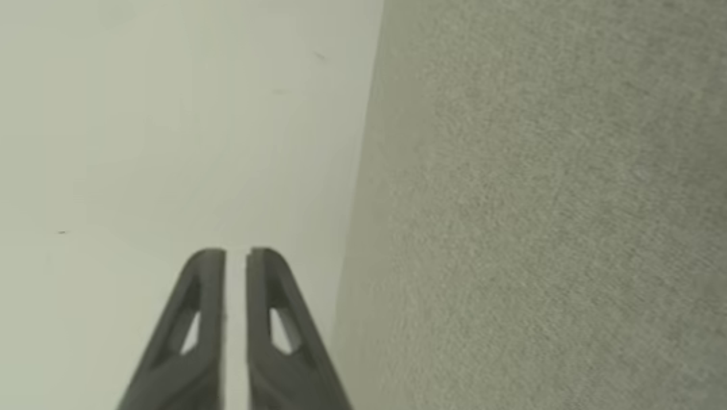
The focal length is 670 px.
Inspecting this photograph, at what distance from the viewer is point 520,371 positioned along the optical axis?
0.225 metres

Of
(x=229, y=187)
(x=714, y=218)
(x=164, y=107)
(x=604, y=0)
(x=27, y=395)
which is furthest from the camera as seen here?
(x=27, y=395)

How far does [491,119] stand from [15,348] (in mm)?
621

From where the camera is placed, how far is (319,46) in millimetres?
574

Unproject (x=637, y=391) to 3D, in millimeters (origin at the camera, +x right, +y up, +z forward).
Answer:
(68, -47, 179)

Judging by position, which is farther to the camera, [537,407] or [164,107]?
[164,107]

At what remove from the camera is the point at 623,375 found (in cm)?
18.3

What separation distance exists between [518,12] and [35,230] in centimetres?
53.1

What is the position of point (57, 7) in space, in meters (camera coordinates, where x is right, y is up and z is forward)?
(-0.248, 0.161, 0.507)

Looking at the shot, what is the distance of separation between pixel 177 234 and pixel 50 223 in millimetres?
123

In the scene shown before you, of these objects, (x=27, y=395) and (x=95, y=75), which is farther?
(x=27, y=395)

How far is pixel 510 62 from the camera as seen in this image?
0.234 meters

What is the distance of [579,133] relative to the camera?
7.81 inches

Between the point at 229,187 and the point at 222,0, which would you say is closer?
the point at 222,0

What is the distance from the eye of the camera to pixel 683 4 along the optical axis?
164 mm

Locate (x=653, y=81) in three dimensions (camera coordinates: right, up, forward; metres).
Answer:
(0.070, 0.030, 0.173)

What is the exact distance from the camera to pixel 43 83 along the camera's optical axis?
534 mm

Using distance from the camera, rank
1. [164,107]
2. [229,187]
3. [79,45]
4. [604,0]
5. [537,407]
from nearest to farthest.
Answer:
[604,0], [537,407], [79,45], [164,107], [229,187]

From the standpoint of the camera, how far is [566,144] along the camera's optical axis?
0.670 ft

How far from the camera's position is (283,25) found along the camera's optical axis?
0.557 meters

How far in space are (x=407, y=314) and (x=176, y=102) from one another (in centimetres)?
34.2

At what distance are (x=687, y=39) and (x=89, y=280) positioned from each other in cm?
60.5

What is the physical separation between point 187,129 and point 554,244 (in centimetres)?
44.1
